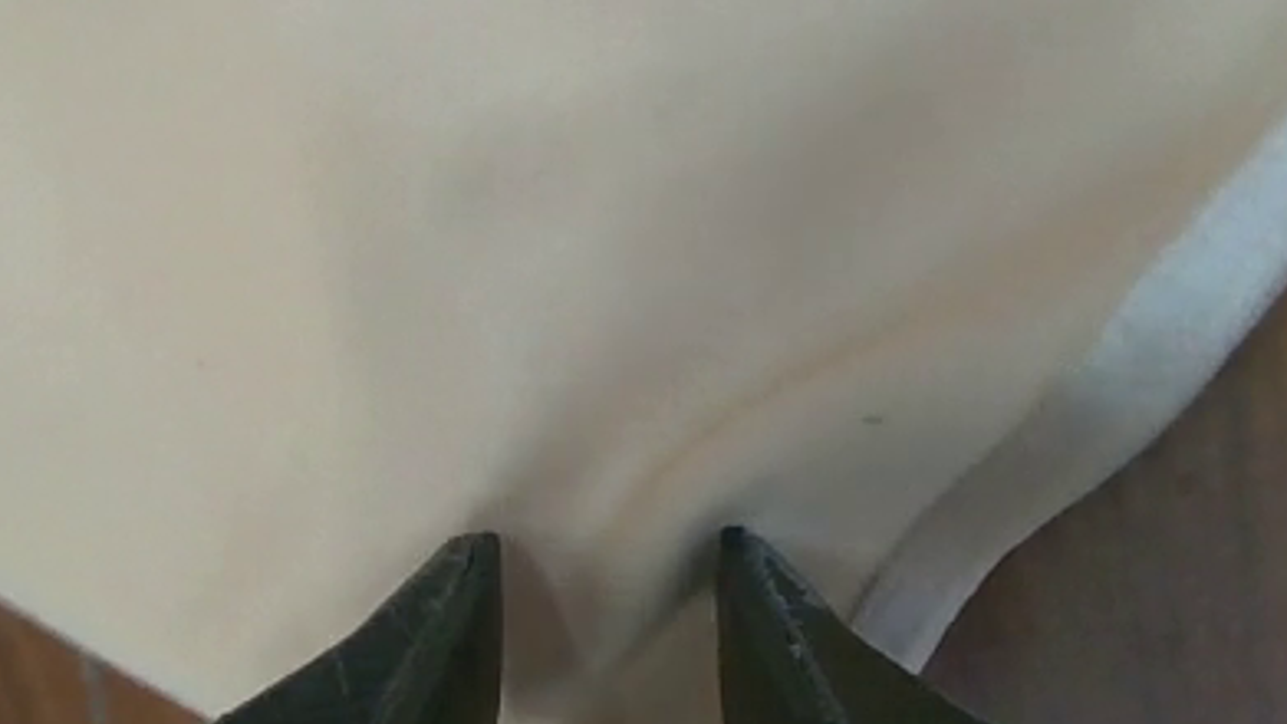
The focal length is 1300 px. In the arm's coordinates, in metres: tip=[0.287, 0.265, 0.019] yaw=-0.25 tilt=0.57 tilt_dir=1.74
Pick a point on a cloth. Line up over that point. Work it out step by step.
Cloth: pixel (222, 103)
Going straight down, the gripper lands at: (616, 543)
Offset right in the picture: about -0.048 m
Offset up in the picture: about 0.050 m
Picture right, in the arm's axes = (cos(yaw), sin(yaw)) = (cos(-0.25), sin(-0.25)) = (0.969, -0.247)
Picture up, in the arm's axes = (-sin(yaw), cos(yaw)) = (0.247, 0.969)
Move = offset right * picture right + offset up * picture up = -0.048 * (0.969, -0.247) + 0.050 * (0.247, 0.969) = (-0.034, 0.060) m
Goal = tip + move = (0.287, 0.265) + (-0.034, 0.060) = (0.253, 0.325) m
Length of the move = sqrt((-0.034)^2 + 0.060^2) = 0.069 m
Lined up before the move (within 0.02 m)? 0.069 >= 0.02, so no
